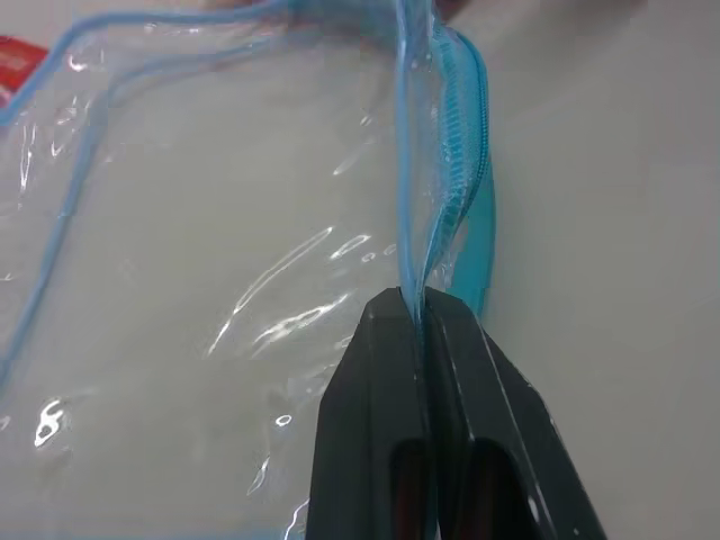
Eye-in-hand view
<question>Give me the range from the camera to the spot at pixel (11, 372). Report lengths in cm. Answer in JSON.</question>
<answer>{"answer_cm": 17.3}</answer>
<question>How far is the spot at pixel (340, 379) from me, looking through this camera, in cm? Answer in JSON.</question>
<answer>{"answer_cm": 6.6}</answer>
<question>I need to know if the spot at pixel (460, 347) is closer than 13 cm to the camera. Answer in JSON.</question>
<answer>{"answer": true}</answer>
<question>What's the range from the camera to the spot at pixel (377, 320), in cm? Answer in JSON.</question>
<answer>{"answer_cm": 7.5}</answer>
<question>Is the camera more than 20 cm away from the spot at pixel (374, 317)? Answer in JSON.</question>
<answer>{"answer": false}</answer>
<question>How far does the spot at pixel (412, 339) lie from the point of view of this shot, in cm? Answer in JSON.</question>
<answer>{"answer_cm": 7.2}</answer>
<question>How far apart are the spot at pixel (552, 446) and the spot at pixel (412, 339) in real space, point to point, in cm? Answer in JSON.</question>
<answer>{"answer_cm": 2.5}</answer>
